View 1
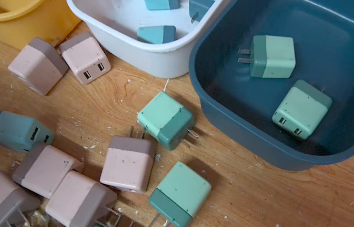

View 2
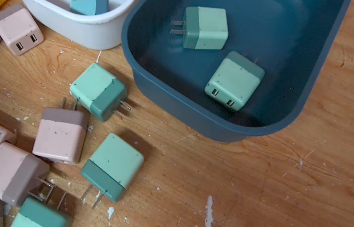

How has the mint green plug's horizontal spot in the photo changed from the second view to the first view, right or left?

right

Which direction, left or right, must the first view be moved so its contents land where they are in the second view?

left

